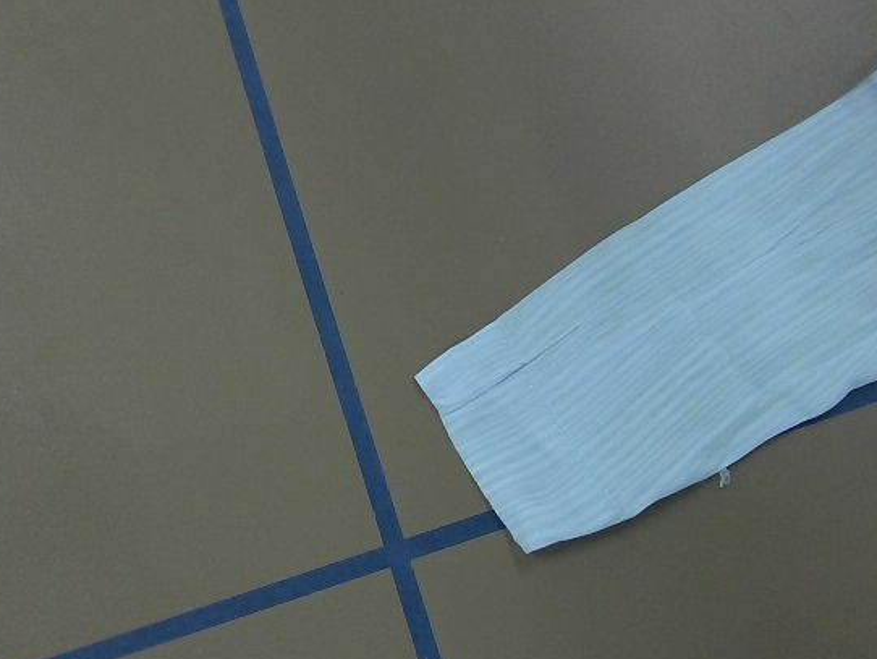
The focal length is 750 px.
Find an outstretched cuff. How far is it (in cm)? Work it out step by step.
Location: (604, 439)
Opposite edges: (685, 192), (835, 404)
Size in the image = √((835 − 685)² + (404 − 192)²) = 260 px
True size ≈ 12.5 cm
Distance from the camera = focal length × true size / size in the image = 750 × 12.5 / 260 = 36.1 cm
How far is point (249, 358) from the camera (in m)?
0.370
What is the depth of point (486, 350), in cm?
36.6
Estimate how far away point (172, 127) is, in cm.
39.5
